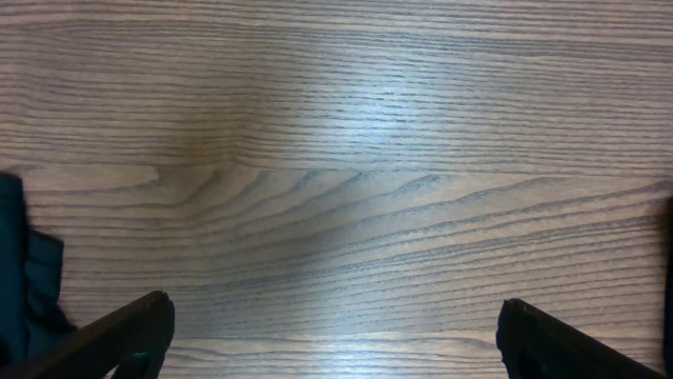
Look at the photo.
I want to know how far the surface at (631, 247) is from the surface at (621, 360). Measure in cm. Roughly 26.6 centimetres.
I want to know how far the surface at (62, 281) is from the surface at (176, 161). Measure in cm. Roughly 11.3 centimetres.
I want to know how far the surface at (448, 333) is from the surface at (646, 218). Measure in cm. Roughly 17.5 centimetres.
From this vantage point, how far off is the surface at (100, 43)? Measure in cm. Roughly 20.6 centimetres.
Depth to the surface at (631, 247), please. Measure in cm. Roughly 26.1 centimetres.
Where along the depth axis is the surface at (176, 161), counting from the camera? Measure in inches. Roughly 8.7 inches.
